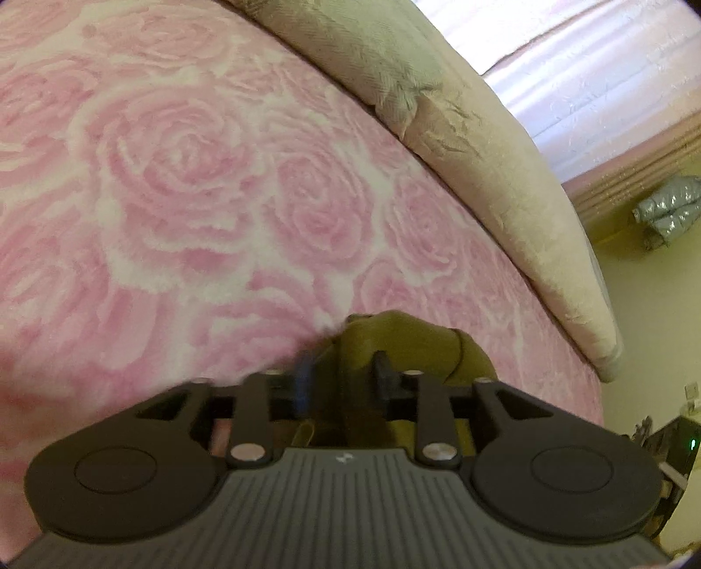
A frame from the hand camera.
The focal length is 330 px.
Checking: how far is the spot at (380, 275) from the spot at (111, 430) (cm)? ~21.8 cm
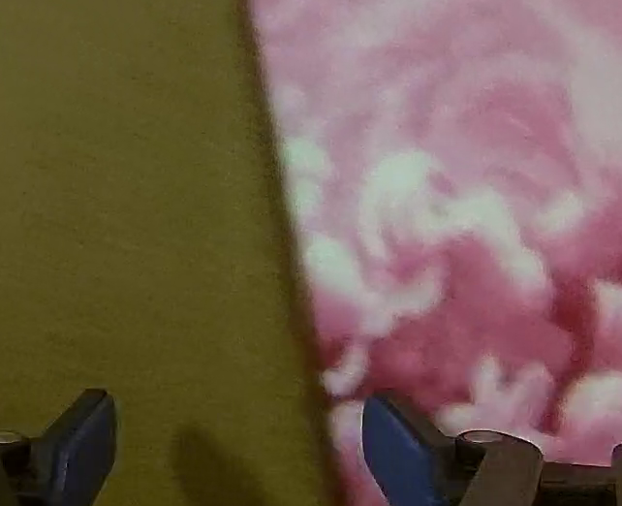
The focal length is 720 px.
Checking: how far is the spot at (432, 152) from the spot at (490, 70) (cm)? ~2.6 cm
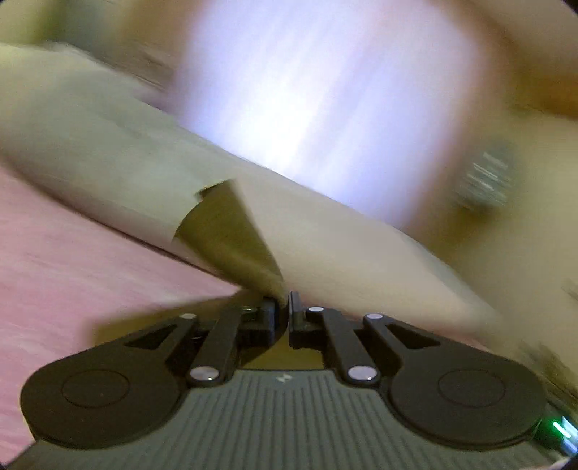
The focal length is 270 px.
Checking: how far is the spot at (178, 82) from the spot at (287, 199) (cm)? ~117.0 cm
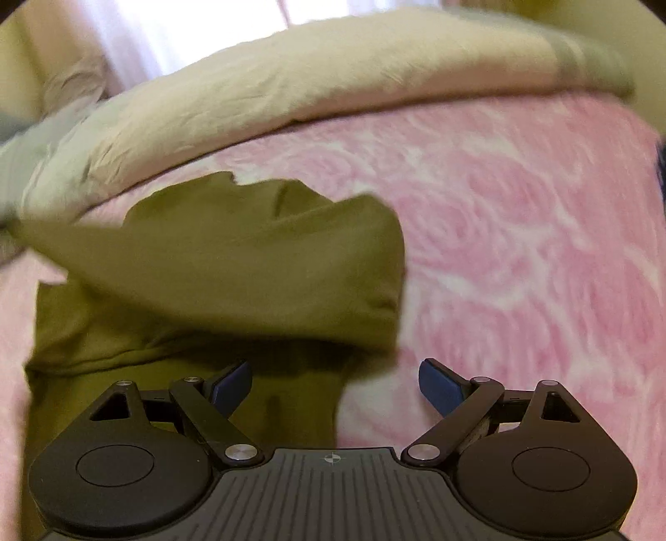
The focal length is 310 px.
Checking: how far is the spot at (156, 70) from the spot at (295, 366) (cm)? ~172.0 cm
